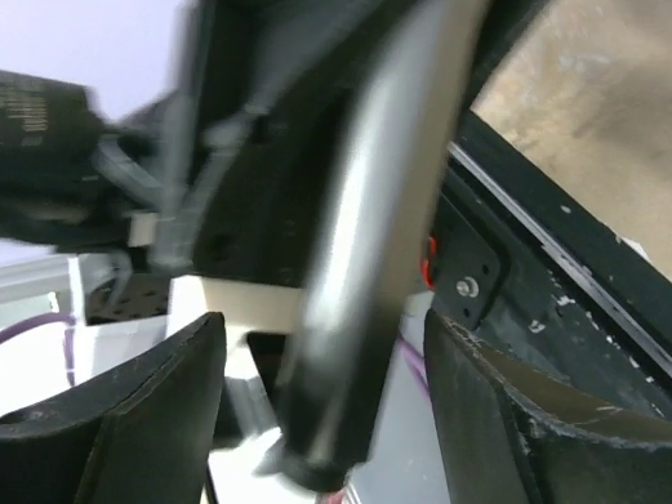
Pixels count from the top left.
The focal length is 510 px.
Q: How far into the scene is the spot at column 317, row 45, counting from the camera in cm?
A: About 11.5 cm.
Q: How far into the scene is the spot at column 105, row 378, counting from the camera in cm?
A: About 9.2 cm.
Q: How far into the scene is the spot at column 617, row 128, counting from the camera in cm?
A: About 21.7 cm.
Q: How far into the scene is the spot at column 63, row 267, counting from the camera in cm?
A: About 63.0 cm.
